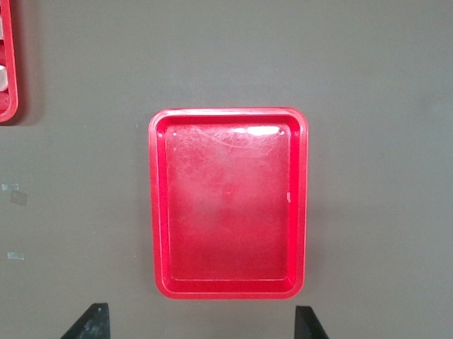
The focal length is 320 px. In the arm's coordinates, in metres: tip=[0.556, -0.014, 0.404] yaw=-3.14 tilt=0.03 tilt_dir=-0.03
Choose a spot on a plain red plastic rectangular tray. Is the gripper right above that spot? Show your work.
Plain red plastic rectangular tray: pixel (228, 167)
Where the gripper would land: (225, 204)
Error right in the image: about 0.006 m
Error up in the image: about 0.065 m
Image right, in the arm's axes = (cos(yaw), sin(yaw)) = (cos(-3.14), sin(-3.14)) = (-1.000, -0.002)
Image up, in the arm's axes = (-sin(yaw), cos(yaw)) = (0.002, -1.000)
Move = error right * image right + error up * image up = 0.006 * (-1.000, -0.002) + 0.065 * (0.002, -1.000) = (-0.006, -0.065) m
Target = tip + move = (0.556, -0.014) + (-0.006, -0.065) = (0.550, -0.079) m
Length of the move = sqrt((-0.006)^2 + (-0.065)^2) = 0.065 m
Lined up (within 0.02 m)? 0.065 >= 0.02, so no
